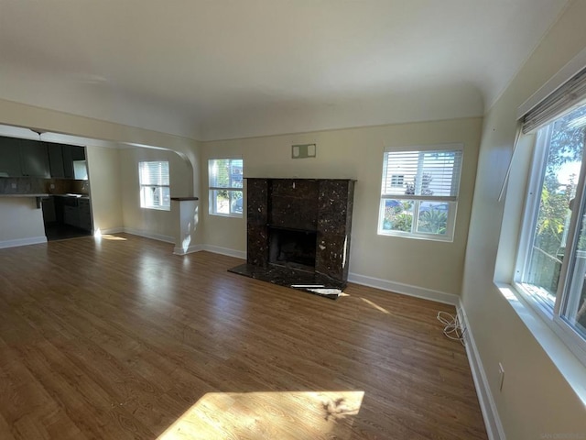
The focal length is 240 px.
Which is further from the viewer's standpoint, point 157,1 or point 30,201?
point 30,201

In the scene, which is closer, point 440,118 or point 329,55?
point 329,55

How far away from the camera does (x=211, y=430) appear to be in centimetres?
142

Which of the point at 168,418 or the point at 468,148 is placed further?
the point at 468,148

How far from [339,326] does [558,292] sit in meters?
1.77

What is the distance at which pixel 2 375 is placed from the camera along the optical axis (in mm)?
1745

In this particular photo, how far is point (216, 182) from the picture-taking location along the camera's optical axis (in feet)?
16.2

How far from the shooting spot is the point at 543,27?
4.41 feet

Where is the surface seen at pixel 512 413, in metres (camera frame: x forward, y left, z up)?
(1.24, -1.14, -1.01)

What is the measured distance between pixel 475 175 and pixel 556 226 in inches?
68.6

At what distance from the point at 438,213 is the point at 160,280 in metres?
4.00

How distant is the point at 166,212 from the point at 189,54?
447cm

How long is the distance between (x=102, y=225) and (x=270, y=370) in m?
6.73

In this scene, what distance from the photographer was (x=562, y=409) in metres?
0.87

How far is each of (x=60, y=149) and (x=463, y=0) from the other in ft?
26.5

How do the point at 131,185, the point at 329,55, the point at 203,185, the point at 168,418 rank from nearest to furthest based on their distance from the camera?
the point at 168,418 < the point at 329,55 < the point at 203,185 < the point at 131,185

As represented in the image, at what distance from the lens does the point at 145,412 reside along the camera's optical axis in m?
1.51

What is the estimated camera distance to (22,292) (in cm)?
301

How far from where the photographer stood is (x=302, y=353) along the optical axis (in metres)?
2.09

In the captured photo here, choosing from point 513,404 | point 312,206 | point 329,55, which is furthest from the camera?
point 312,206

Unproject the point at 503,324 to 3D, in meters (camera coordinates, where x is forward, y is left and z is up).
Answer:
(1.50, -1.33, -0.66)

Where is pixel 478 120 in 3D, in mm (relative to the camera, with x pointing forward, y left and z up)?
(2719, -2121, 1136)

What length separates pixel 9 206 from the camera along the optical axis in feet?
16.2
